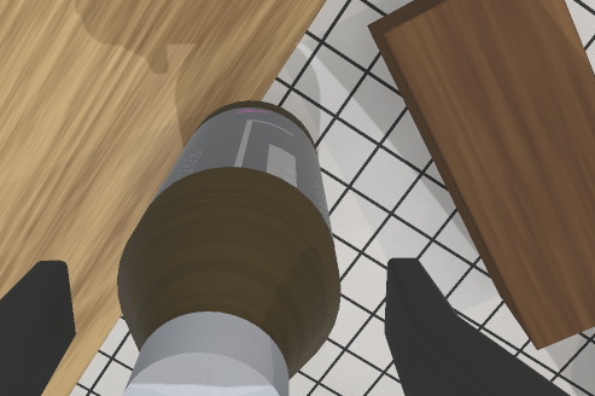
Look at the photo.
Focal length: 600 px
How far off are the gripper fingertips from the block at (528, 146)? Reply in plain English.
Roughly 13.1 centimetres.

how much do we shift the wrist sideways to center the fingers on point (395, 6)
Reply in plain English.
Maybe 5.6 centimetres right.

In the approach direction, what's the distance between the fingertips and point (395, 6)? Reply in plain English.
Looks like 13.4 centimetres.

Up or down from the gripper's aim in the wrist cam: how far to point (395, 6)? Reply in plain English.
Looks like 5.1 centimetres up.

